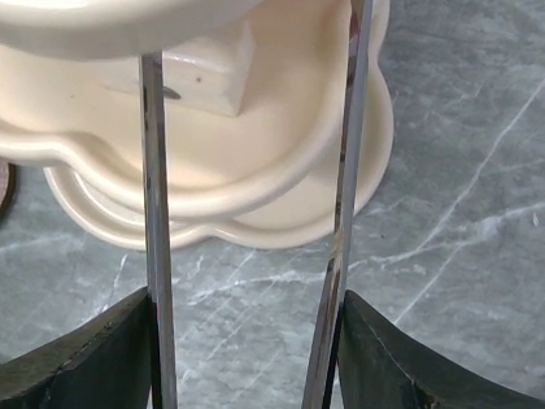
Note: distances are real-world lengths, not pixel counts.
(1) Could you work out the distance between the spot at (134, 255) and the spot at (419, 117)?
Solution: approximately 8.9 in
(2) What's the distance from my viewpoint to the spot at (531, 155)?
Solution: approximately 13.8 in
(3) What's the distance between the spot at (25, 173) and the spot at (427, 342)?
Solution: approximately 12.6 in
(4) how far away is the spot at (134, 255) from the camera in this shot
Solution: approximately 14.7 in
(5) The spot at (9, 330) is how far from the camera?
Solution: approximately 14.9 in
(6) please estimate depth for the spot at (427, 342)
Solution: approximately 13.7 in
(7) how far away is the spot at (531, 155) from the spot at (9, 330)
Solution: approximately 15.7 in
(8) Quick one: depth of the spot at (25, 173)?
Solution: approximately 15.2 in
